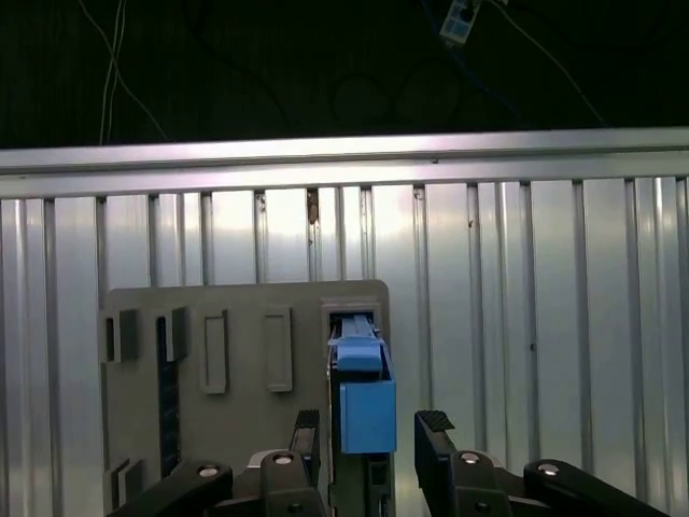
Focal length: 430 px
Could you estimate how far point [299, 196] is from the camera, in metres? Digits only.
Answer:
0.321
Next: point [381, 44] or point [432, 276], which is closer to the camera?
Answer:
point [432, 276]
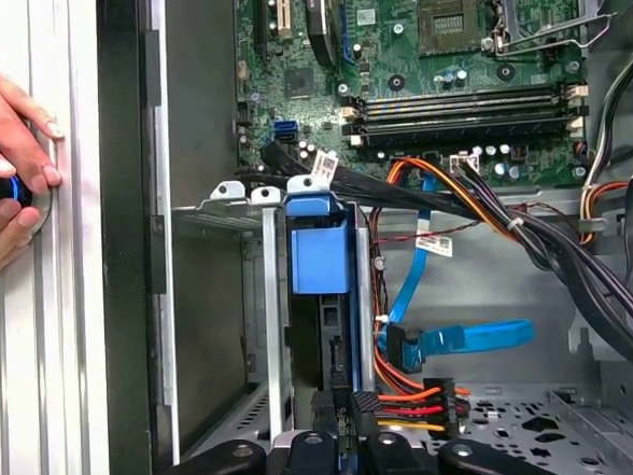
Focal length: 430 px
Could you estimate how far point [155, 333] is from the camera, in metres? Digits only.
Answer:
0.169
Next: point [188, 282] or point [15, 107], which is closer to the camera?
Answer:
point [188, 282]
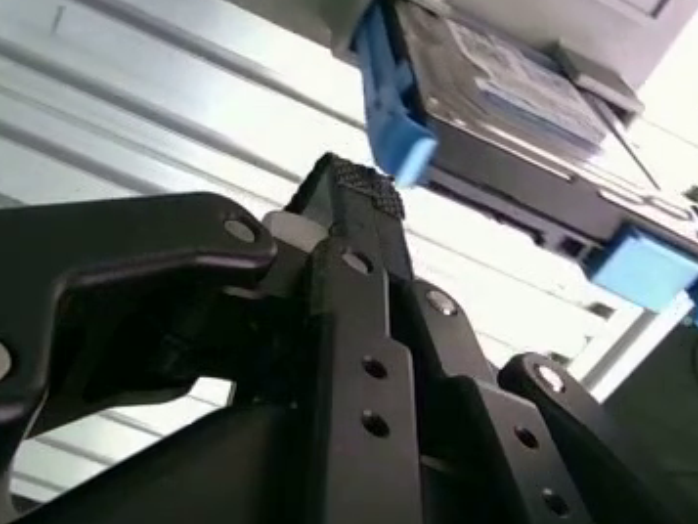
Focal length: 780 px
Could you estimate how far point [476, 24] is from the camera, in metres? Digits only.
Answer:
0.331
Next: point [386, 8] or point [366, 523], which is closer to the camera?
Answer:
point [366, 523]
